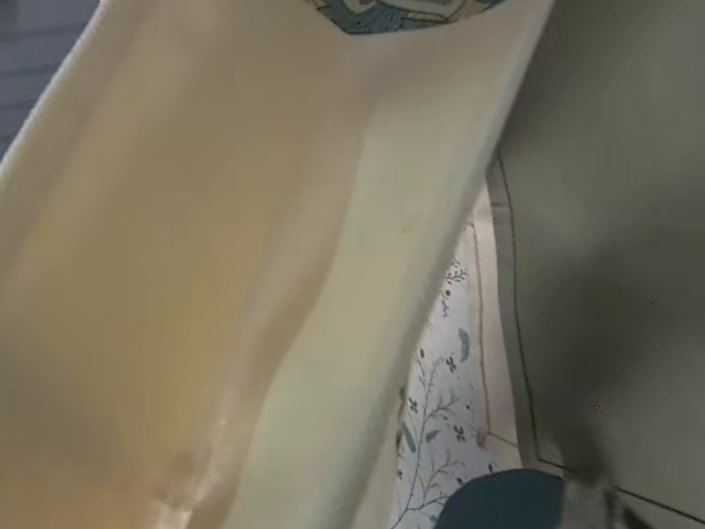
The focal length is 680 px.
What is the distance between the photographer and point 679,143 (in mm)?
311

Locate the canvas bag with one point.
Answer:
(190, 385)

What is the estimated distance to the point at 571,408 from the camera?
0.423m

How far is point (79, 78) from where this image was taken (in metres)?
0.152

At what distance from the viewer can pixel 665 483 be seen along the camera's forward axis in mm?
387

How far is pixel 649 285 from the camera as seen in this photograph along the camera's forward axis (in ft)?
1.154

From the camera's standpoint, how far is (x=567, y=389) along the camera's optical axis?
421 millimetres

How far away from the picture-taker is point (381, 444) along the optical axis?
0.144 meters

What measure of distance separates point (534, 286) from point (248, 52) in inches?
10.97

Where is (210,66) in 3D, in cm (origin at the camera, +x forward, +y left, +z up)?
(17.9, 4.0, 5.1)

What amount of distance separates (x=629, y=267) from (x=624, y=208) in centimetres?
2.8

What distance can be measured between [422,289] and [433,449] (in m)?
0.533

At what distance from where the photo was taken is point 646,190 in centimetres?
33.4

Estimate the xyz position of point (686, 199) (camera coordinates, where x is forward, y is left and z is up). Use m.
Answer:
(0.318, -0.138, 0.029)
